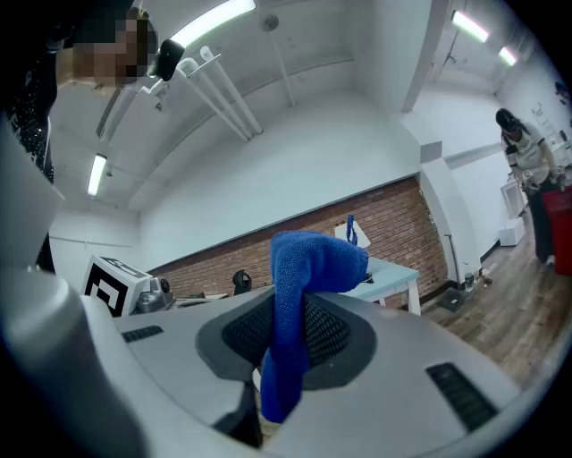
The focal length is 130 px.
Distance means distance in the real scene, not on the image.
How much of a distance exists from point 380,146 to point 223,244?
2417 mm

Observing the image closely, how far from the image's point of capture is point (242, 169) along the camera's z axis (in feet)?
5.772

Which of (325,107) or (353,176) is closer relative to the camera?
(353,176)

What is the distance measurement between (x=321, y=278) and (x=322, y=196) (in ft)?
4.523

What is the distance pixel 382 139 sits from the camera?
50.71 inches

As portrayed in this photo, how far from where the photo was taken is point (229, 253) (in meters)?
1.778

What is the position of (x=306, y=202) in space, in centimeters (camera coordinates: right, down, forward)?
(19.4, -23.4, 143.4)

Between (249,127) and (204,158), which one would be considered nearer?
(249,127)

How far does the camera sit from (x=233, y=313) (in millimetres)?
64

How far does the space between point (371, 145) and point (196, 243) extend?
2726 millimetres

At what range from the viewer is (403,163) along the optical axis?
1186 mm

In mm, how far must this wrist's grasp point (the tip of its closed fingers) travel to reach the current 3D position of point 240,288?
1462

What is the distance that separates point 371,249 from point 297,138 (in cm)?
162.5

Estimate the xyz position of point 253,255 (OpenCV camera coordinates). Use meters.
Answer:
(-0.443, 0.397, 1.669)

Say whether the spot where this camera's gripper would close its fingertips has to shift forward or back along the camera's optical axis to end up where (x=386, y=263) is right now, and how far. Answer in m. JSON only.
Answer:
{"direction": "forward", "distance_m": 0.741}

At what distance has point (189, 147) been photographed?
6.212ft

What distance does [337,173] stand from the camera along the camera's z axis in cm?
138.7

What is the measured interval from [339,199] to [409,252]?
0.991 metres

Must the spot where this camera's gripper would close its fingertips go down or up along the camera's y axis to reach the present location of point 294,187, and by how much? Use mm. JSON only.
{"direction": "up", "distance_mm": 472}

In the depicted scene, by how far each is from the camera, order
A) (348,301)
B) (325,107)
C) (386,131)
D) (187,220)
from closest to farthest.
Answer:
(348,301) < (386,131) < (325,107) < (187,220)

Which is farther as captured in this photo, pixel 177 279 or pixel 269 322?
pixel 177 279

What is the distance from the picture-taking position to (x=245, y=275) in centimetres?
141.4

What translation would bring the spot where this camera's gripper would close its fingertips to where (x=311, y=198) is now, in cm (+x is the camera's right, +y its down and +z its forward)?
(25.8, -33.5, 131.8)

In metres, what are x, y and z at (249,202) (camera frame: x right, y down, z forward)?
(-0.477, -0.271, 1.634)

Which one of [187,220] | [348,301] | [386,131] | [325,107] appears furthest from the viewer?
[187,220]

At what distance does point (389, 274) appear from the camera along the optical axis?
2.140 feet

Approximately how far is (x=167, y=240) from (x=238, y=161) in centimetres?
201.6
